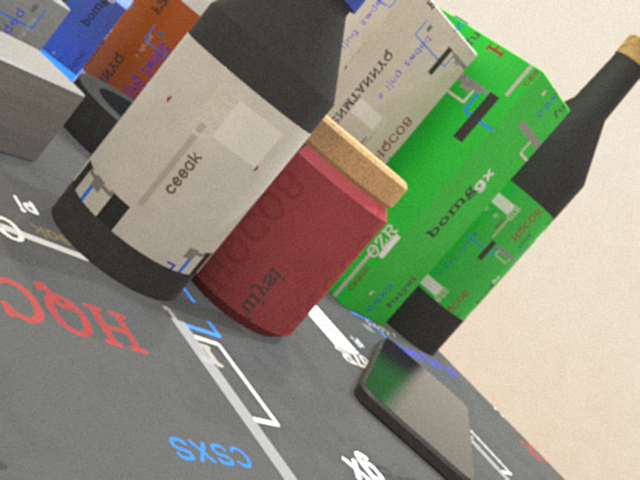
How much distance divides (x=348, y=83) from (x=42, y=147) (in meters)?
0.220

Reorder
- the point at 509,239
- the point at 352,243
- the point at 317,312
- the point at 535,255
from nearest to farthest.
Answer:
the point at 352,243, the point at 317,312, the point at 509,239, the point at 535,255

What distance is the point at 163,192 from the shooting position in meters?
0.301

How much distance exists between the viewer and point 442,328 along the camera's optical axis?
25.50 inches

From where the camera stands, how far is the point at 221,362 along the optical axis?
31.5 cm

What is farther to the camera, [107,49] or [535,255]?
[535,255]

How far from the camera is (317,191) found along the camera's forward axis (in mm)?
353

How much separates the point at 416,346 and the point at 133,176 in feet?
1.286

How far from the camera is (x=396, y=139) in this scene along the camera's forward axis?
56.2 centimetres

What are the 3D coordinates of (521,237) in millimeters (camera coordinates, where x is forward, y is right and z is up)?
(634, 160, 2)

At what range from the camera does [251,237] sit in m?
0.359

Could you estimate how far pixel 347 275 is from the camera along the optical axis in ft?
1.892

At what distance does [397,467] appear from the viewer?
36.0cm

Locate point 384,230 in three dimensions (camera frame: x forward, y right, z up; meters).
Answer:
(0.572, 0.046, 0.007)

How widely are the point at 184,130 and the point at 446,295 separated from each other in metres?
0.382

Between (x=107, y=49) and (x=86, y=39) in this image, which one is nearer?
(x=107, y=49)

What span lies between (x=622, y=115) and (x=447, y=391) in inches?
139.99
